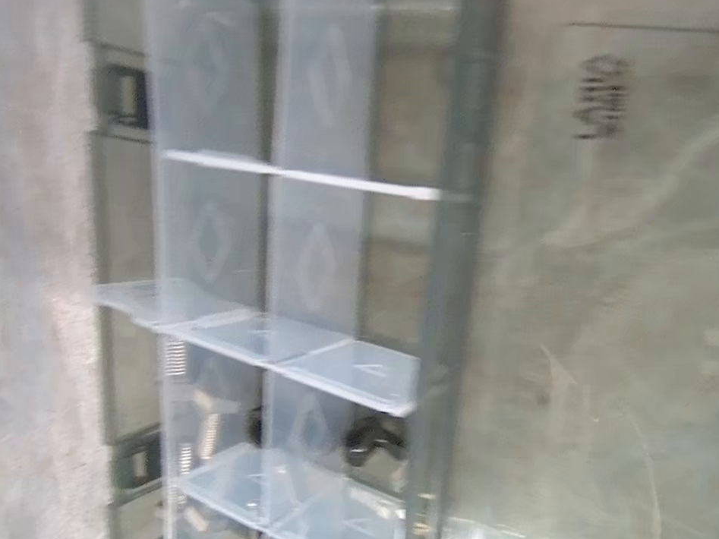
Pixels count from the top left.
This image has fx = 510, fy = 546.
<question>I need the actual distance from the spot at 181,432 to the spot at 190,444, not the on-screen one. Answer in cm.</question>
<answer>It comes to 0.9 cm.</answer>
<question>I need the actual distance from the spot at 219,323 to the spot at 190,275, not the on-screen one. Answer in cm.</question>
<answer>It comes to 2.5 cm.</answer>
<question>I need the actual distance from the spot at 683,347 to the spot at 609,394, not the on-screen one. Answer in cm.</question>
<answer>It comes to 3.5 cm.</answer>
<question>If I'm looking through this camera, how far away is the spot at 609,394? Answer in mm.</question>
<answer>About 191 mm.</answer>
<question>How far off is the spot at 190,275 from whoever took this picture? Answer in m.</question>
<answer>It's roughly 0.267 m from the lens.</answer>
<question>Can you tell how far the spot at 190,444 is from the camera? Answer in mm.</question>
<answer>Maybe 289 mm.</answer>
